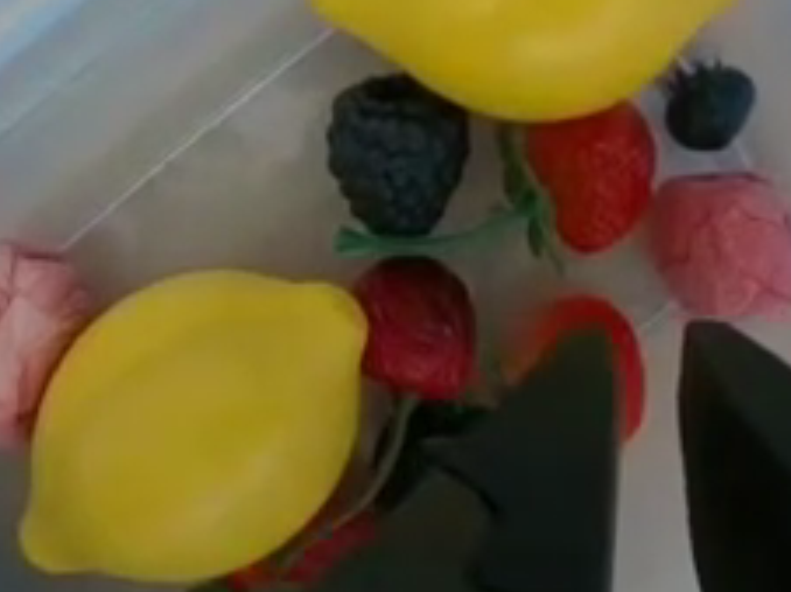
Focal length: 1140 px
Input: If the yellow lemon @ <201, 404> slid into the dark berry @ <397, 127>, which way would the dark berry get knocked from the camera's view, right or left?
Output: right
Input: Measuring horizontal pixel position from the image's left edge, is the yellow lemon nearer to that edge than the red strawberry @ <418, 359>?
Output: yes
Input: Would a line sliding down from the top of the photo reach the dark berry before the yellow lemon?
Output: yes
